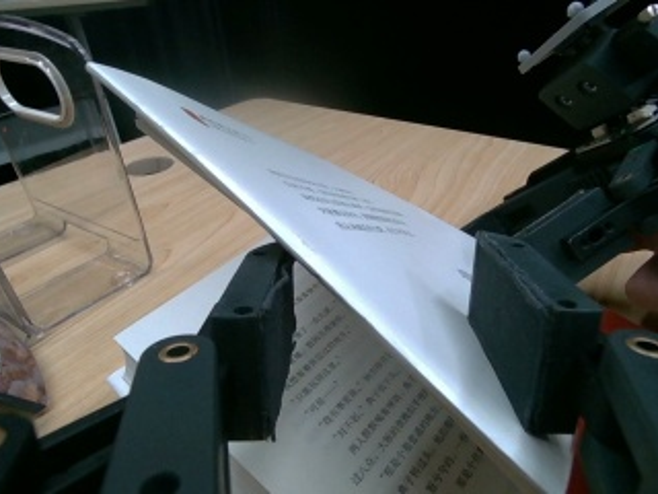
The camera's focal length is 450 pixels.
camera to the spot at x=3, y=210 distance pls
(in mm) 387 mm
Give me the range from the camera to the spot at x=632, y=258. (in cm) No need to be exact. 29 cm
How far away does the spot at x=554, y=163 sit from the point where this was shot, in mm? 237 mm
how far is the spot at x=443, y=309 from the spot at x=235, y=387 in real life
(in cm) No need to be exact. 5 cm
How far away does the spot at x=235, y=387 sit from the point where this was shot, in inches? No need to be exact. 3 in
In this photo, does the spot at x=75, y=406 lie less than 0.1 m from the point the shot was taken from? no
